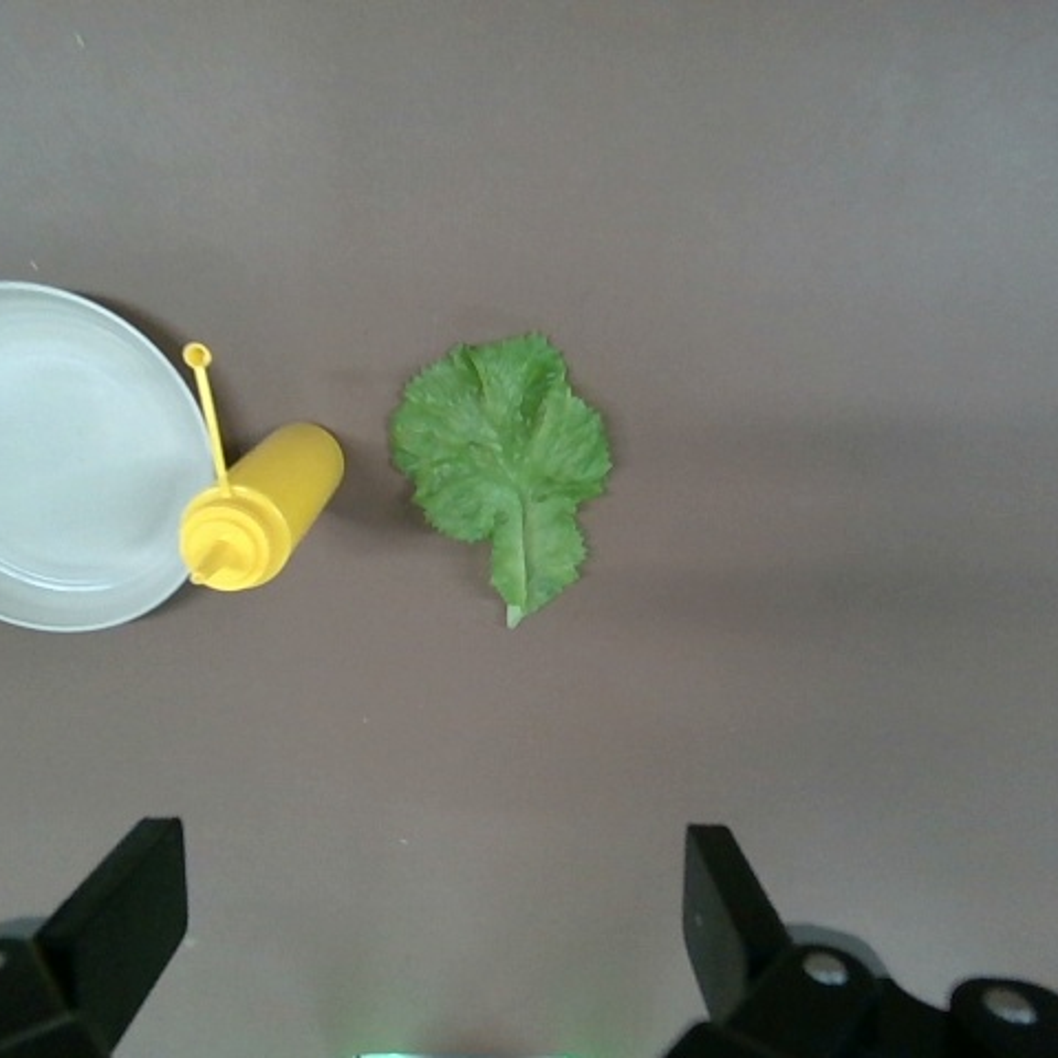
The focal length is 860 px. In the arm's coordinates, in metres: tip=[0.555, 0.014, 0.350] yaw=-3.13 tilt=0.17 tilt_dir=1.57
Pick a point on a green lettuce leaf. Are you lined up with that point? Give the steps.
Green lettuce leaf: pixel (508, 455)
Spot straight below the gripper: (474, 478)
Offset right in the image ≈ 0.019 m
Offset up in the image ≈ 0.013 m
Image right, in the arm's axes = (cos(yaw), sin(yaw)) = (cos(-3.13), sin(-3.13)) = (-1.000, -0.012)
Image up, in the arm's axes = (-sin(yaw), cos(yaw)) = (0.012, -1.000)
Move = offset right × image right + offset up × image up = 0.019 × (-1.000, -0.012) + 0.013 × (0.012, -1.000) = (-0.019, -0.013) m
Target = tip + move = (0.555, 0.014) + (-0.019, -0.013) = (0.536, 0.001) m
Length of the move = √((-0.019)² + (-0.013)²) = 0.023 m
Lined up (within 0.02 m)? 0.023 ≥ 0.02, so no
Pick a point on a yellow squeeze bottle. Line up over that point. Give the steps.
Yellow squeeze bottle: pixel (263, 508)
Spot straight below the gripper: (474, 478)
Offset right in the image ≈ -0.086 m
Offset up in the image ≈ 0.014 m (as if seen from straight overhead; perspective puts the point's pixel below the landing spot)
Image right, in the arm's axes = (cos(yaw), sin(yaw)) = (cos(-3.13), sin(-3.13)) = (-1.000, -0.012)
Image up, in the arm's axes = (-sin(yaw), cos(yaw)) = (0.012, -1.000)
Move = offset right × image right + offset up × image up = -0.086 × (-1.000, -0.012) + 0.014 × (0.012, -1.000) = (0.086, -0.013) m
Target = tip + move = (0.555, 0.014) + (0.086, -0.013) = (0.641, 0.001) m
Length of the move = √(0.086² + (-0.013)²) = 0.087 m
Lined up before the move (within 0.02 m)? 0.087 ≥ 0.02, so no
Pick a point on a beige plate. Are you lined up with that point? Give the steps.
Beige plate: pixel (7, 450)
Spot straight below the gripper: (474, 478)
Offset right in the image ≈ -0.267 m
Offset up in the image ≈ 0.015 m
Image right, in the arm's axes = (cos(yaw), sin(yaw)) = (cos(-3.13), sin(-3.13)) = (-1.000, -0.012)
Image up, in the arm's axes = (-sin(yaw), cos(yaw)) = (0.012, -1.000)
Move = offset right × image right + offset up × image up = -0.267 × (-1.000, -0.012) + 0.015 × (0.012, -1.000) = (0.267, -0.012) m
Target = tip + move = (0.555, 0.014) + (0.267, -0.012) = (0.822, 0.002) m
Length of the move = √(0.267² + (-0.012)²) = 0.267 m
Lined up (within 0.02 m)? 0.267 ≥ 0.02, so no
